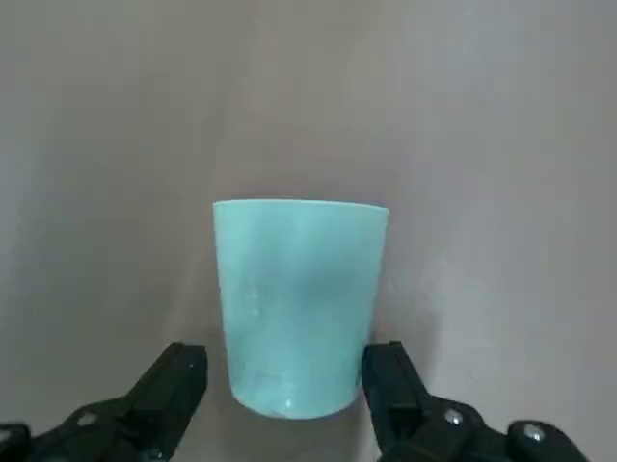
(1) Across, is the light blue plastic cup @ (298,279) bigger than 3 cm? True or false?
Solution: true
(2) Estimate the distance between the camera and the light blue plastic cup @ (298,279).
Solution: around 13.2 cm
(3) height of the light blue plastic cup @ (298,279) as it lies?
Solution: around 7.2 cm
